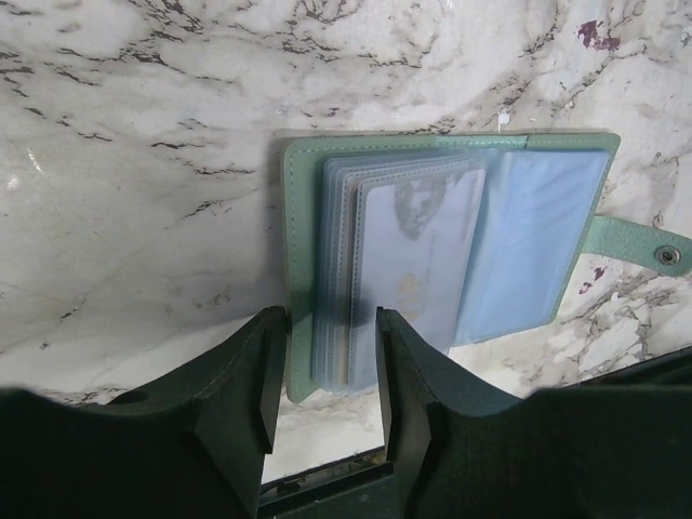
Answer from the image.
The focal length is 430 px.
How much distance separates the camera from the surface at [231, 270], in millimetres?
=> 146 mm or so.
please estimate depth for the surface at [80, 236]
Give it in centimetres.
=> It's about 12.1 cm away.
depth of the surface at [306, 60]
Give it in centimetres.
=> Maybe 12.5 cm.
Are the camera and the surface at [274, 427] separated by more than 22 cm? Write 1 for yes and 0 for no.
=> 0
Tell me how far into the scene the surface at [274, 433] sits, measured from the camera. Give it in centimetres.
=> Somewhere near 12.2 cm.
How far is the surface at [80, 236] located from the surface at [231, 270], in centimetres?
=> Estimated: 4.6 cm.
